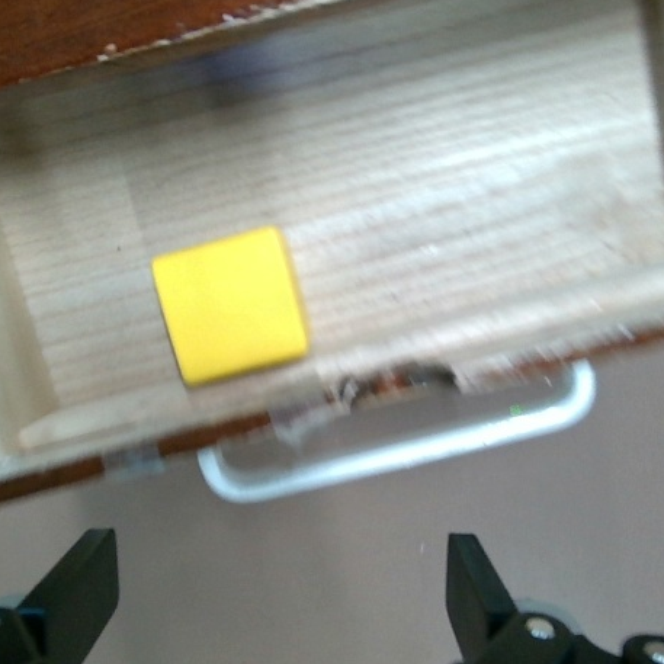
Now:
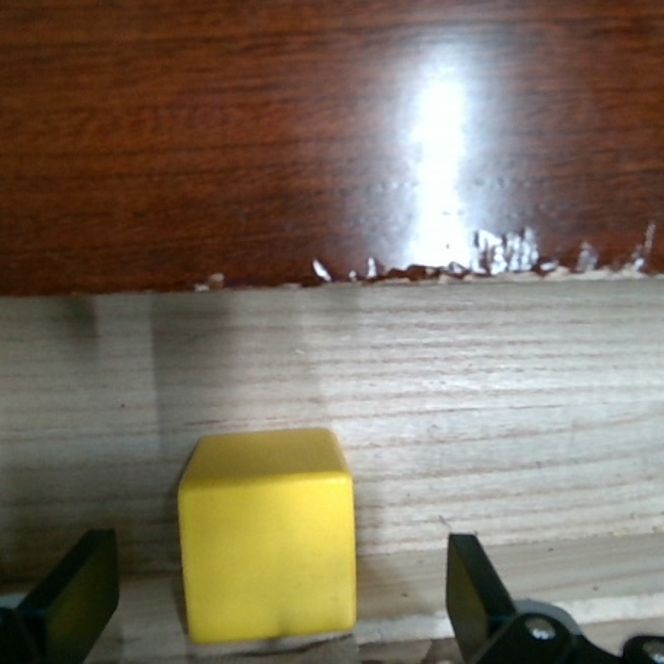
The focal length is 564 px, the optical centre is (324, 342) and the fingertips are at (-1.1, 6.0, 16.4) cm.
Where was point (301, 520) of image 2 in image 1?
[244, 271]
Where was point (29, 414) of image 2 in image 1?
[52, 269]
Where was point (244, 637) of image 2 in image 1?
[224, 370]
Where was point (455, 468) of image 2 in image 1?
[394, 248]
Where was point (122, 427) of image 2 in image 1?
[122, 266]
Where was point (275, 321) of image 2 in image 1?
[219, 156]
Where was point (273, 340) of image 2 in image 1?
[222, 171]
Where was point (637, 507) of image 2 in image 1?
[565, 254]
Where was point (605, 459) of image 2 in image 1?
[526, 217]
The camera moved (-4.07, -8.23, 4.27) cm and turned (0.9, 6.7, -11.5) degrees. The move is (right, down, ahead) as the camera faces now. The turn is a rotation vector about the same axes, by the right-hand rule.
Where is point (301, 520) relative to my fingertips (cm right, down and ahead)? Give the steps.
Same point in image 1: (244, 271)
Lens distortion: small
With the camera's turn undone = (244, 271) rotated by (-0.9, -6.7, 11.5) degrees = (191, 257)
Disparity in y = 257 - 520 = -263 px
Pixels from centre = 257 - 342 = -85 px
Depth = (focal length × move down - pixels from centre × move ahead) / disparity = (564 × (-8.23) - (-85) × 4.27) / (-263) = (-4641.72 - (-362.95)) / (-263) = -4278.77 / (-263) = 16.3 cm
Right of the camera = (x - centre x) × depth / focal length = (301 - 324) × 16.3 / 564 = -0.7 cm
Down from the camera = (y - centre y) × depth / focal length = (520 - 342) × 16.3 / 564 = 5.1 cm
From the fingertips = (right, down, depth) - fingertips = (-0.7, 5.1, 16.3) - (-1.1, 6.0, 16.4) = (0.4, -0.9, -0.1) cm
Would closing now pinch that exact spot? yes
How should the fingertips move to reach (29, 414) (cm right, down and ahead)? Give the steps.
Same point in image 1: (52, 269)
Lens distortion: small
With the camera's turn undone = (52, 269) rotated by (-0.9, -6.7, 11.5) degrees = (-12, 211)
Disparity in y = 211 - 414 = -203 px
Pixels from centre = 211 - 342 = -131 px
Depth = (focal length × move down - pixels from centre × move ahead) / disparity = (564 × (-8.23) - (-131) × 4.27) / (-203) = (-4641.72 - (-559.37)) / (-203) = -4082.35 / (-203) = 20.1 cm
Right of the camera = (x - centre x) × depth / focal length = (29 - 324) × 20.1 / 564 = -10.5 cm
Down from the camera = (y - centre y) × depth / focal length = (414 - 342) × 20.1 / 564 = 2.6 cm
From the fingertips = (right, down, depth) - fingertips = (-10.5, 2.6, 20.1) - (-1.1, 6.0, 16.4) = (-9.4, -3.4, 3.7) cm
Would closing now pinch that exact spot? no
